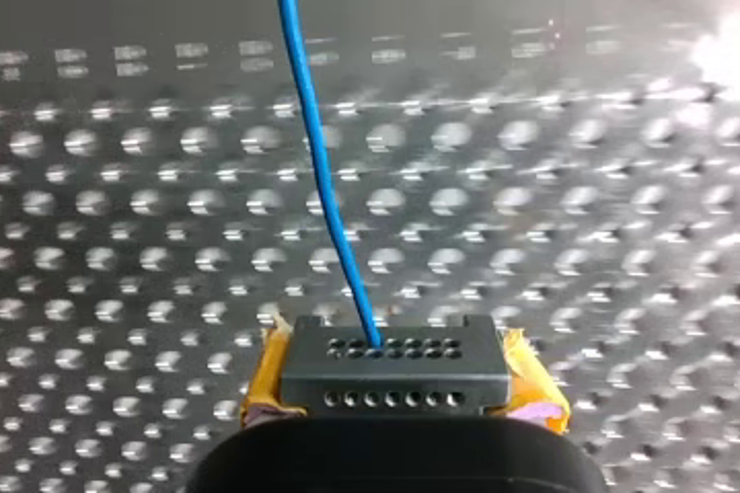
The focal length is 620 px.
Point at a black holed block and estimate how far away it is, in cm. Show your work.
Location: (393, 360)
Edge pixels: (282, 365), (506, 365)
Size in pixels = 506 − 282 = 224 px
Actual size ≈ 4.1 cm
Depth = focal length × actual size / size in pixels = 620 × 4.1 / 224 = 11.3 cm
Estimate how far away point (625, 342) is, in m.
0.202
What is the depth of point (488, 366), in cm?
11.1
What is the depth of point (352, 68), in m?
0.184
